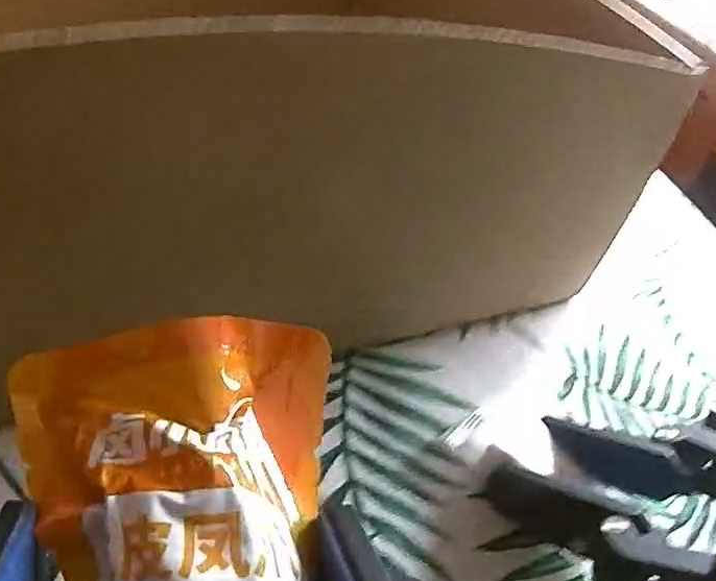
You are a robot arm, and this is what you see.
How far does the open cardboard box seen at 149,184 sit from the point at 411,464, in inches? 4.9 inches
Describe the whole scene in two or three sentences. A shiny orange packet with Chinese characters is at the lower left, in front of a brown cardboard box. They are on a white surface with a green leaf pattern. Dark gripper-like parts are visible at the lower right, and bright light falls on the right side.
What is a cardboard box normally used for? Storing or shipping things
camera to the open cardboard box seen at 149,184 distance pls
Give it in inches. 5.0 inches
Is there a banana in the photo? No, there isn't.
